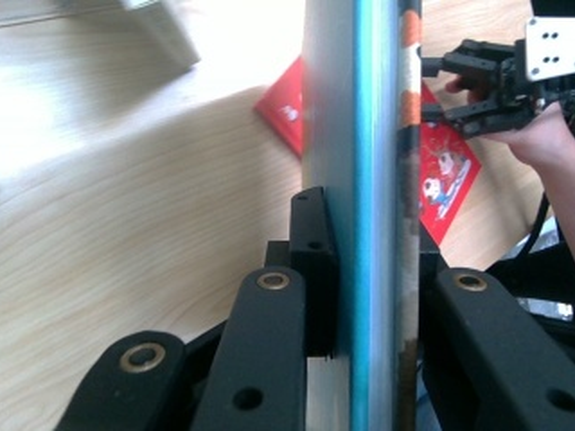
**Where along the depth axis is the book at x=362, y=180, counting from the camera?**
7.0 centimeters.

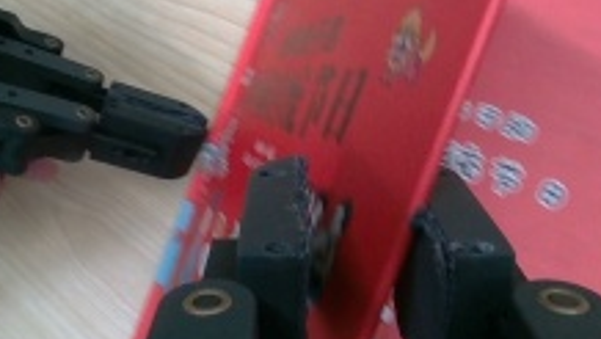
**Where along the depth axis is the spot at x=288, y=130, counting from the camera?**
17.5 centimeters.

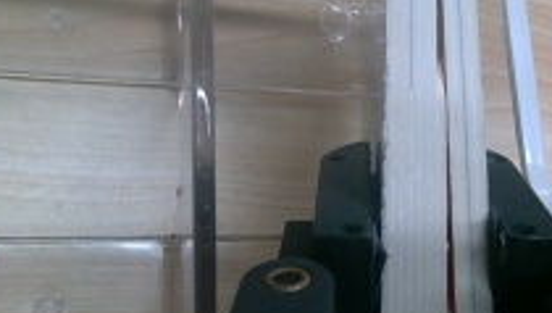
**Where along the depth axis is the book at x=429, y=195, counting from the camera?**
8.7 centimeters.

